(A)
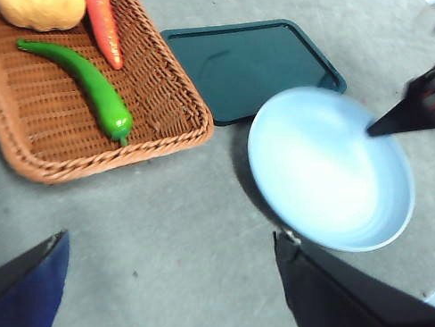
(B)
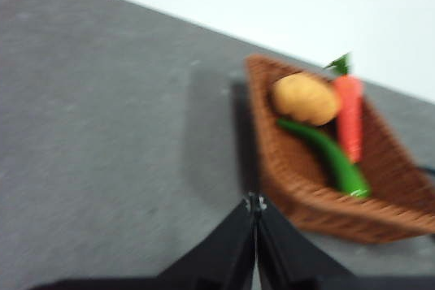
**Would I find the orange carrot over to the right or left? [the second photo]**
Right.

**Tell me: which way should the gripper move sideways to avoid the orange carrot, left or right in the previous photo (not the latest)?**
Right.

